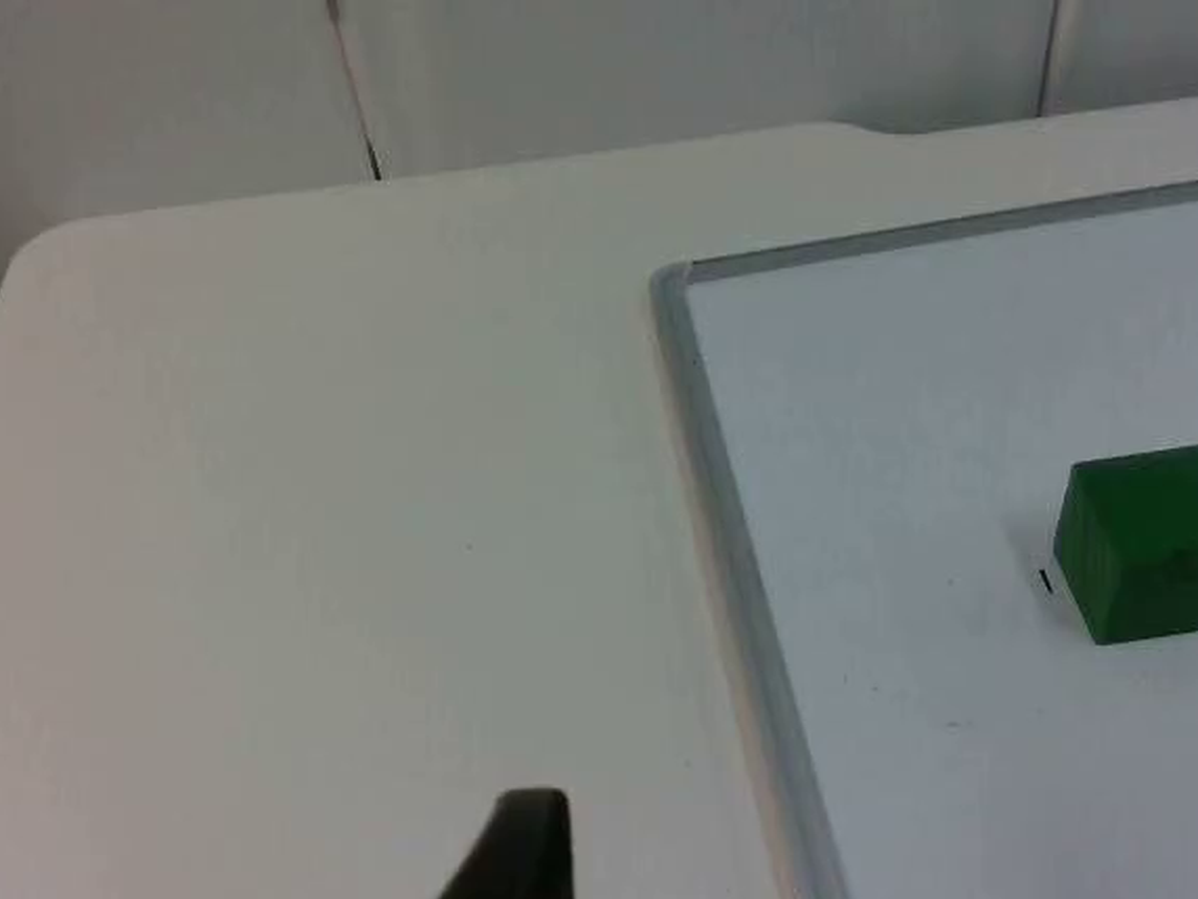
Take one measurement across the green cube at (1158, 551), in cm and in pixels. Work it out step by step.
Real size: about 6.6 cm
Endpoints: (1144, 453), (1170, 633)
Size in the image = sqrt((1170 - 1144)^2 + (633 - 453)^2) = 182 px
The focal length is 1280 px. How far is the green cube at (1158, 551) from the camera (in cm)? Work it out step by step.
Depth = focal length * real size / size in the image = 1280 * 6.6 / 182 = 46.4 cm
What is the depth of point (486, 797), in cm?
46.0
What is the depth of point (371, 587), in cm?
53.4
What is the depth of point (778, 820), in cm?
44.2
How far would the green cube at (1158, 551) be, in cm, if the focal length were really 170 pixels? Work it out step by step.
Depth = focal length * real size / size in the image = 170 * 6.6 / 182 = 6.2 cm
